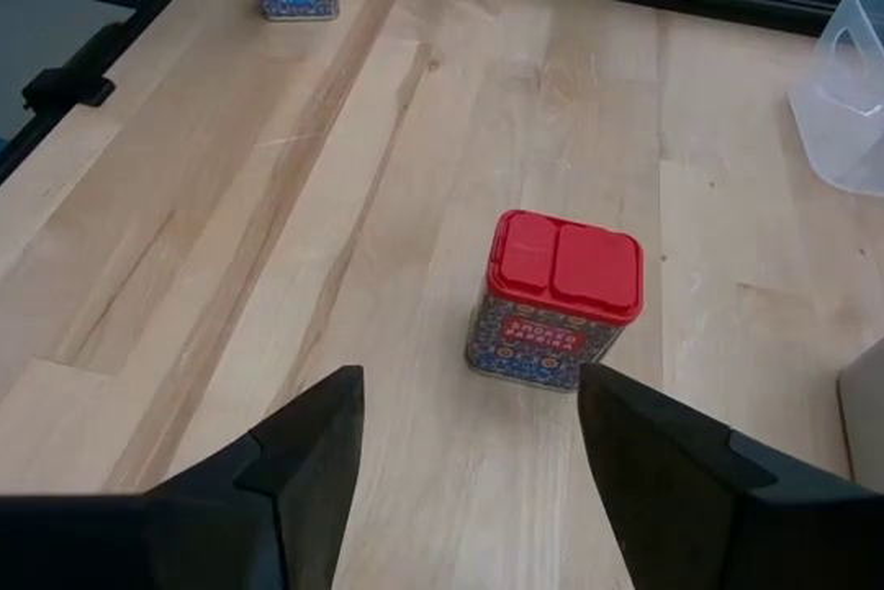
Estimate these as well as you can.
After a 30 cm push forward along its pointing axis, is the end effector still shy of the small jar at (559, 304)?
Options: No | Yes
No
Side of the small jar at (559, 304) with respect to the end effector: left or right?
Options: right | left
right
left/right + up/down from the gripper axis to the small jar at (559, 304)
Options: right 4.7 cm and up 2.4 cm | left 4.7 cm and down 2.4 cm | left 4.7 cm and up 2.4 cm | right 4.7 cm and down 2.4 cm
right 4.7 cm and down 2.4 cm
